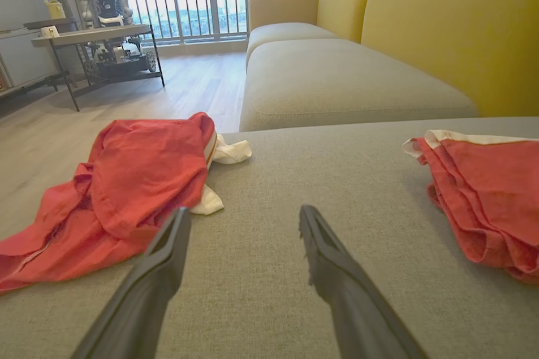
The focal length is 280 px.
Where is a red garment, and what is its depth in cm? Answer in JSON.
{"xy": [103, 211], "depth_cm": 26.1}
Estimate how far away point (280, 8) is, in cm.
227.2
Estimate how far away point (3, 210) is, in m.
0.968
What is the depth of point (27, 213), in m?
0.939
